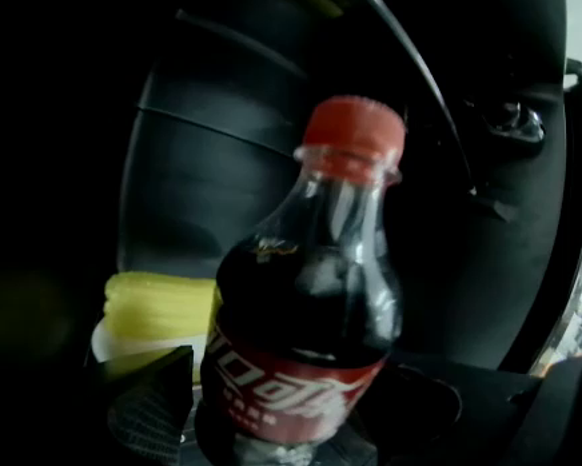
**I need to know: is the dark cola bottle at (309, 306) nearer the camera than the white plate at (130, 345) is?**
Yes

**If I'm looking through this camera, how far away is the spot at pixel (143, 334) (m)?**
About 0.111 m

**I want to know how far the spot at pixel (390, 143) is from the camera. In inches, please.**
About 1.9 in

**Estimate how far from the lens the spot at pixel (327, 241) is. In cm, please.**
About 5.0 cm

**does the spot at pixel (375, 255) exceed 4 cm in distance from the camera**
Yes

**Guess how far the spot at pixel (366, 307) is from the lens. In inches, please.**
About 1.9 in

